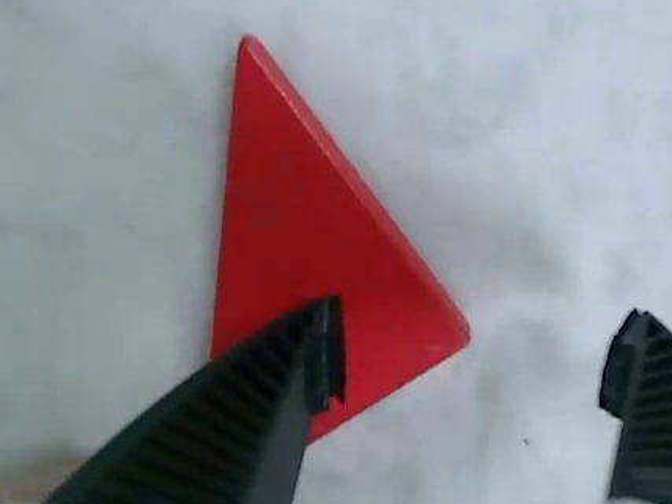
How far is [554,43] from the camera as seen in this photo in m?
0.12

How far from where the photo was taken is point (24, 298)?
15.7 centimetres

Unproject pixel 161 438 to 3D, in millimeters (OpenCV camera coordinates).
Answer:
(-22, 24, 95)

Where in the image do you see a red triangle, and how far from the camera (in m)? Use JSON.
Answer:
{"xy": [310, 241], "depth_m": 0.134}

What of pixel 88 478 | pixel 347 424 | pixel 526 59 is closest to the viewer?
pixel 88 478

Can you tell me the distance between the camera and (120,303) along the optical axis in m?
0.15

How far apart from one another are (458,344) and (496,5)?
0.207 feet

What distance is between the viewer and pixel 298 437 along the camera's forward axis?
11.4 centimetres

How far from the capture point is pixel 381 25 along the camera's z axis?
0.417 ft

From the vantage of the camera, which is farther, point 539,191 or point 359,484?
point 359,484

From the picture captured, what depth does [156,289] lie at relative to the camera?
15.2cm

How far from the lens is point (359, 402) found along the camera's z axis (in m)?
0.14

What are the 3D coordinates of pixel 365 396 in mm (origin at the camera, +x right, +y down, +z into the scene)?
(6, 28, 140)

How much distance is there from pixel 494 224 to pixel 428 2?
4.4 cm

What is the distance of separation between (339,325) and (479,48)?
5.6 centimetres

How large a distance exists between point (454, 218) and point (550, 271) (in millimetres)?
22

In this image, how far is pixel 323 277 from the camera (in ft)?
0.44

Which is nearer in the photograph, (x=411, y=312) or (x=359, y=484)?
(x=411, y=312)
